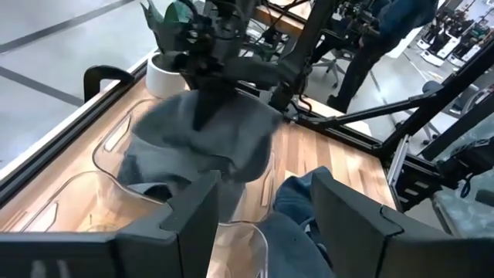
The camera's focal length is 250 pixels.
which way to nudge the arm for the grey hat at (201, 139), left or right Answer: Left
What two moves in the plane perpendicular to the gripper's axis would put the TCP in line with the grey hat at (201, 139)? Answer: 8.1 centimetres left, 6.9 centimetres down
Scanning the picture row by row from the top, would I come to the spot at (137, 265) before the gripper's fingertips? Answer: No
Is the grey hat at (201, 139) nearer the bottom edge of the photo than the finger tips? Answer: No
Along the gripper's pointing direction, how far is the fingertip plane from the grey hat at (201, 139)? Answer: About 25.3 centimetres
